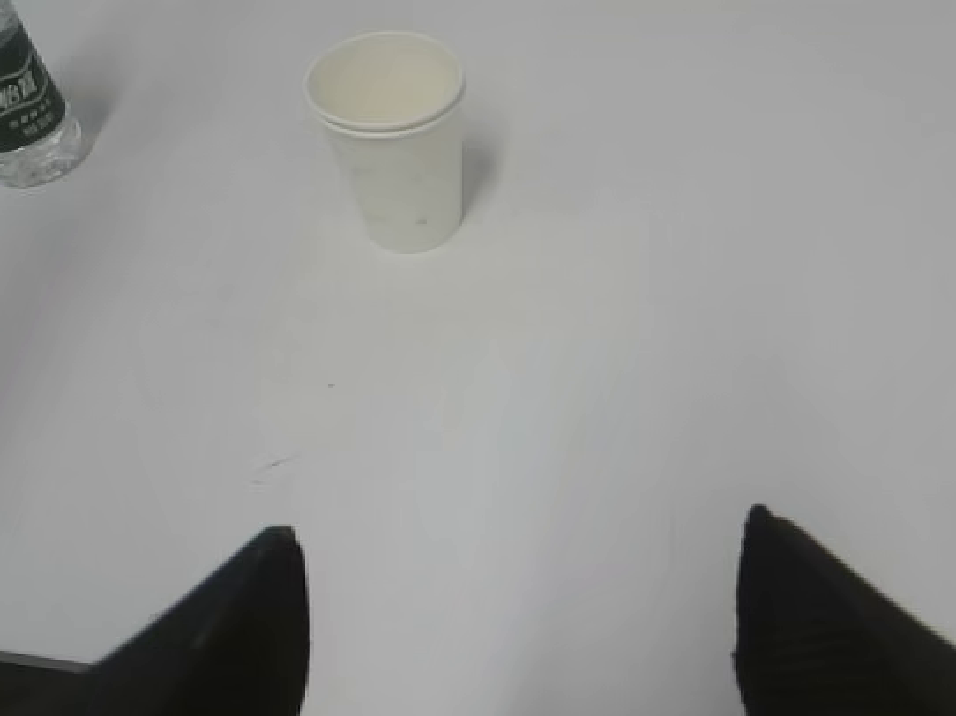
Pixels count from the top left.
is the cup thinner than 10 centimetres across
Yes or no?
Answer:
Yes
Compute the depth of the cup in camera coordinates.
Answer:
About 38.4 centimetres from the camera.
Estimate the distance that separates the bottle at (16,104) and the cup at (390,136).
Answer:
The distance is about 22.7 centimetres.
